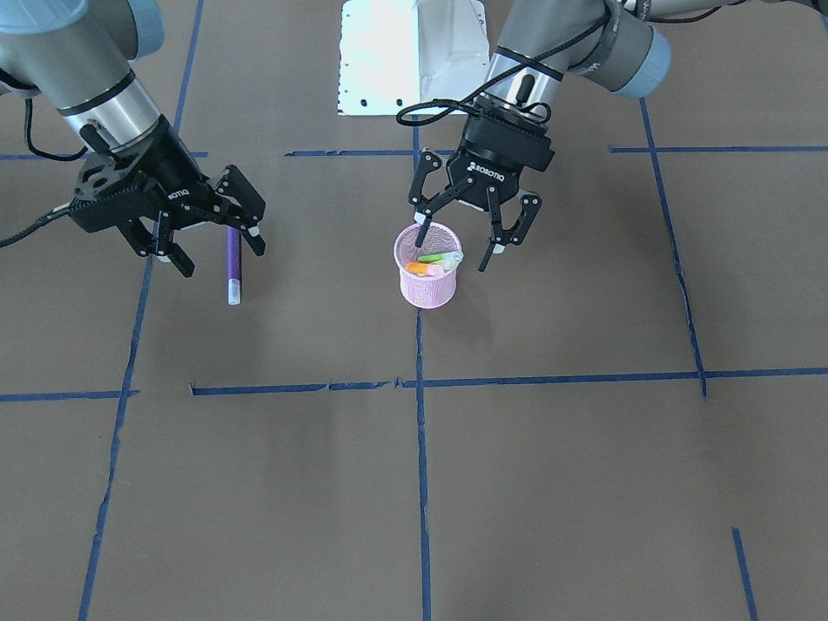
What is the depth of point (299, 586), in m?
0.725
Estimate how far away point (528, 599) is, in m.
0.728
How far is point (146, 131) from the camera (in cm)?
56.4
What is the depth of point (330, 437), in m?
0.803
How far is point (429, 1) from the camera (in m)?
0.914
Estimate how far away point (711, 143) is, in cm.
102.9
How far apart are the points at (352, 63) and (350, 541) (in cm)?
78.6
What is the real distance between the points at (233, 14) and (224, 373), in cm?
69.9
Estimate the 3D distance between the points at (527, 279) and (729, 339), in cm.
30.8
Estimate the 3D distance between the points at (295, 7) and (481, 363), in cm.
77.4
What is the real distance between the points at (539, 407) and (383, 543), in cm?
26.9
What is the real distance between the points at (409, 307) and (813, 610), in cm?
64.8
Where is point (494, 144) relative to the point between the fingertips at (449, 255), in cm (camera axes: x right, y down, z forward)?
4.7, -10.6, -8.1
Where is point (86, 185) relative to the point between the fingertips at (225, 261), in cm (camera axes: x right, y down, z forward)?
-5.7, -5.3, -16.8
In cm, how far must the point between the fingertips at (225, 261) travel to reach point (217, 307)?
20.0
